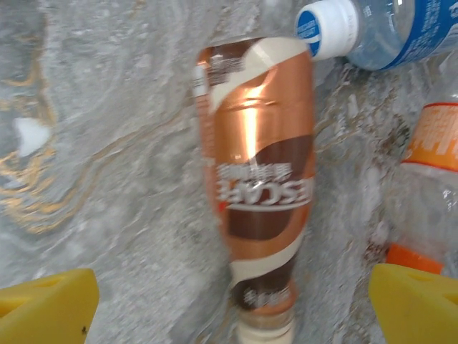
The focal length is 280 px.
hand move to the orange-labelled bottle located at x=433, y=164 ... right 12 cm; up 1 cm; forward 8 cm
the blue-labelled bottle located at x=389, y=25 fingertip range ... 15 cm
fingertip-to-copper coffee bottle located at x=257, y=186 lateral offset ... right 1 cm
